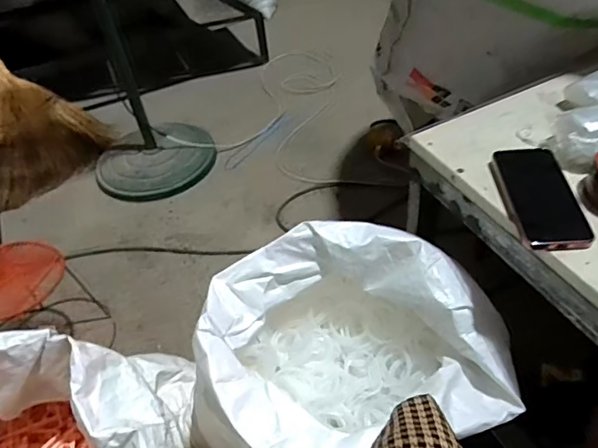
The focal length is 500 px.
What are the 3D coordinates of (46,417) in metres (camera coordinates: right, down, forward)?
(-0.451, 0.348, 0.911)

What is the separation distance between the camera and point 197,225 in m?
1.502

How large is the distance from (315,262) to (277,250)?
6.0 centimetres

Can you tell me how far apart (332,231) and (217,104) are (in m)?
1.505

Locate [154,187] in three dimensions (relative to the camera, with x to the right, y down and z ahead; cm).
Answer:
(-45.0, -11.4, 158.1)

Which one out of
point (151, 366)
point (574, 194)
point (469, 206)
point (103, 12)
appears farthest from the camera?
point (103, 12)

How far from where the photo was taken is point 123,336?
1.236 m

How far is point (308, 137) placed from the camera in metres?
1.712

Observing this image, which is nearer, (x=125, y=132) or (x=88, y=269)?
(x=88, y=269)

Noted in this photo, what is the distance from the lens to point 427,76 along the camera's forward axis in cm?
105.1

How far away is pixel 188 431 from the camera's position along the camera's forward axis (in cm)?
97.1

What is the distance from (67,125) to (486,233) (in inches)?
61.33

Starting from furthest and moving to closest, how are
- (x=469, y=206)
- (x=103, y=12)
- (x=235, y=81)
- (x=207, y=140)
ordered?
(x=235, y=81) → (x=207, y=140) → (x=103, y=12) → (x=469, y=206)

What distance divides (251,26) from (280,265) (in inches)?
60.90

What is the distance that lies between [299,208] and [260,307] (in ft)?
2.687

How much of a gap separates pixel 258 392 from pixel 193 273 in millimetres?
776

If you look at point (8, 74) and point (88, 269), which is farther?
point (8, 74)

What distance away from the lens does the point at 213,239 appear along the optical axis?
1.453 metres

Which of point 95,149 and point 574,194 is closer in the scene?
point 574,194

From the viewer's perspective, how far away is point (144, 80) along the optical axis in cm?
209.2

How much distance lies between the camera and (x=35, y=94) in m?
1.705

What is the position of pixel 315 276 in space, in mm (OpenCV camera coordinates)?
(24, 79, 743)

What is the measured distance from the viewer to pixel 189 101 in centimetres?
205.7
